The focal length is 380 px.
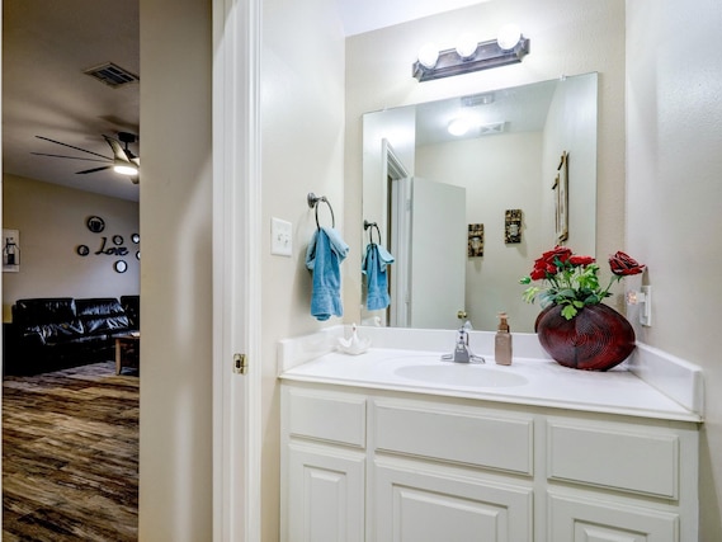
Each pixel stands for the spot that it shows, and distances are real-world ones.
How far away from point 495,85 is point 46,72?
3.01 m

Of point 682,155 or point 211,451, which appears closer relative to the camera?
point 682,155

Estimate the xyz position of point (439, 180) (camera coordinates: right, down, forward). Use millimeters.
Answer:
(374, -434, 1825)

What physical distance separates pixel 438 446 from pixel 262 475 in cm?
57

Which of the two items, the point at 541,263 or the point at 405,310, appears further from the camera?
the point at 405,310

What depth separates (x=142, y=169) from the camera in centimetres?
131

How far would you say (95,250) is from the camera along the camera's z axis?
19.8 ft

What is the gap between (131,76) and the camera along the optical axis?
265 centimetres

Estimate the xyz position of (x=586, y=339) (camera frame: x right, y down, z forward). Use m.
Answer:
(0.79, 0.24, 1.35)

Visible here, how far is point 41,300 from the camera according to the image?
495cm

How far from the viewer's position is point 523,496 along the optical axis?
1057 millimetres

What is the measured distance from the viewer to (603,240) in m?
1.54

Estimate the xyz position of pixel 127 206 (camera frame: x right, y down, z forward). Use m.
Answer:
(-4.30, -1.19, 6.70)

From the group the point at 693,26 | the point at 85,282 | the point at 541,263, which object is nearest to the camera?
the point at 693,26

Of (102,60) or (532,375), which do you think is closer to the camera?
(532,375)

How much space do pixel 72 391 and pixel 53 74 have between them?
3.06 m

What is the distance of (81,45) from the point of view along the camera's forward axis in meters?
2.26

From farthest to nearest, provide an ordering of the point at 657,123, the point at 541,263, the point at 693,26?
the point at 541,263
the point at 657,123
the point at 693,26

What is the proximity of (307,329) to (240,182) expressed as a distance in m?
0.68

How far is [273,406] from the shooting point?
1.26m

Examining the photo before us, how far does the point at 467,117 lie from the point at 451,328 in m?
0.98

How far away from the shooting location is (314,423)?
1.25 m

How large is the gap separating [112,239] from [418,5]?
6522 millimetres
